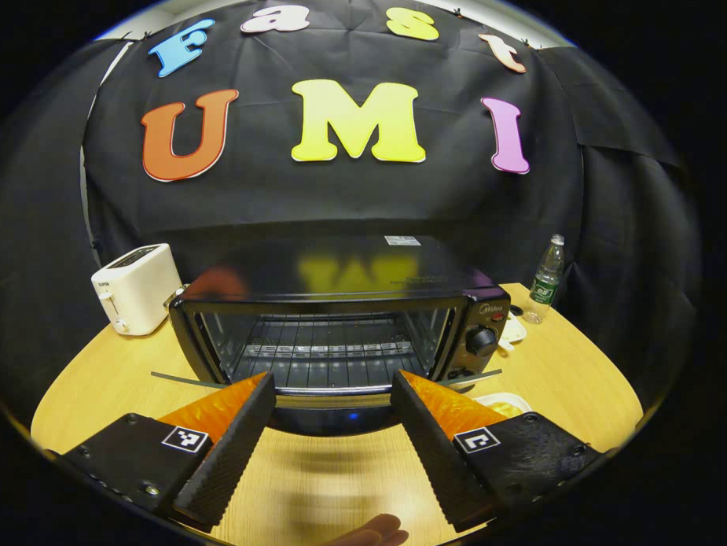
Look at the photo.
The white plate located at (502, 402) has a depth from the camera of 26.5 cm.
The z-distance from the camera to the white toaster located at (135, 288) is 30.9 cm.
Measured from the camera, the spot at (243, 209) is 51.4 cm away.
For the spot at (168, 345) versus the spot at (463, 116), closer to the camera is the spot at (168, 345).
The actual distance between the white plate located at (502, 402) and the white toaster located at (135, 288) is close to 62.7 cm.
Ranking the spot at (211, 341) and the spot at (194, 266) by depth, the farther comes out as the spot at (194, 266).
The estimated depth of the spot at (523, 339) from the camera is 39.7 cm.
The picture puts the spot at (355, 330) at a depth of 36.8 cm.
